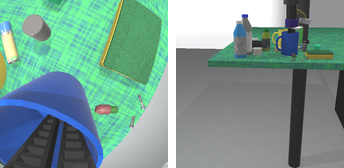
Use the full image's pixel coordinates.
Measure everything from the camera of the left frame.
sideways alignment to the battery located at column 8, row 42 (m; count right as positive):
-0.079
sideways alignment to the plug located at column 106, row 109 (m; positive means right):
0.057
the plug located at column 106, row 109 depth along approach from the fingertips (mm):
11
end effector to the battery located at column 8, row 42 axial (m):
0.013
